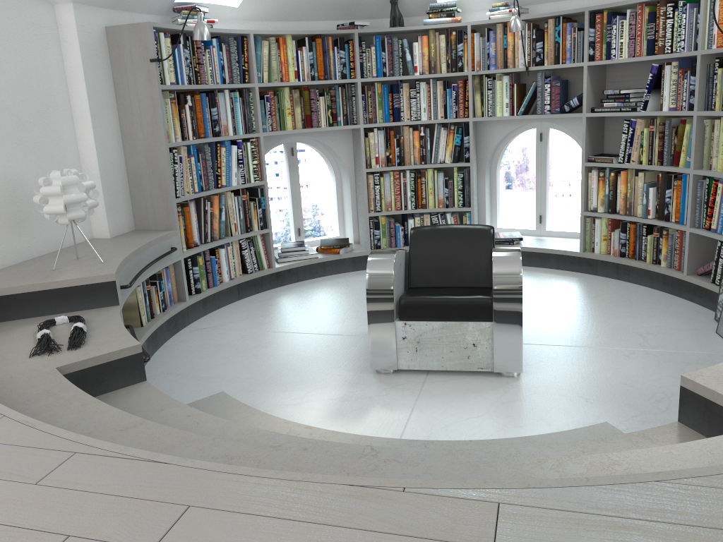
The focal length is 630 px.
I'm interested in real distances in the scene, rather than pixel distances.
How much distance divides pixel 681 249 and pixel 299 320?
8.98 feet

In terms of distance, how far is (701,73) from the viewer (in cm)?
400

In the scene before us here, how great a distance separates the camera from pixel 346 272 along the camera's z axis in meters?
5.57

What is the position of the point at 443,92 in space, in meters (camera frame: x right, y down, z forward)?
(0.71, -1.37, 5.39)

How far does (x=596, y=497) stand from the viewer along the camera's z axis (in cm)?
124

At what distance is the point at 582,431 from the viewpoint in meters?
2.45

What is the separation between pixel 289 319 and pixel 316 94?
1971mm

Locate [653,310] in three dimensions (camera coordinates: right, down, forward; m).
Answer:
(1.95, 0.39, 4.18)

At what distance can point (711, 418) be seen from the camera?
201 cm

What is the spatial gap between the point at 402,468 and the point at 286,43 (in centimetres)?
410

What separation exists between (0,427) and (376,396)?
189 centimetres

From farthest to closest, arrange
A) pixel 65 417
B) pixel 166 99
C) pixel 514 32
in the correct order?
pixel 514 32 → pixel 166 99 → pixel 65 417

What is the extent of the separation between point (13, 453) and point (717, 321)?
3885 mm

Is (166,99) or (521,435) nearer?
(521,435)

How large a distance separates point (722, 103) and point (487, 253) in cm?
180

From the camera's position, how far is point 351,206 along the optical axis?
5828mm

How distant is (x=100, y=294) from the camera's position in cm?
323

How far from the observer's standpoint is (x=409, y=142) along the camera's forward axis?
5.48m

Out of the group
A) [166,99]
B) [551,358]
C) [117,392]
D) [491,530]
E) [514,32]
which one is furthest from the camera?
[514,32]

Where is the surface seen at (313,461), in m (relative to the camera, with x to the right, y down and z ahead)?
(-0.13, 0.58, 1.73)

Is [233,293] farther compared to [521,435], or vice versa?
[233,293]

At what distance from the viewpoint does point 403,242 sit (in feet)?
18.5

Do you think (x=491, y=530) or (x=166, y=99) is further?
(x=166, y=99)
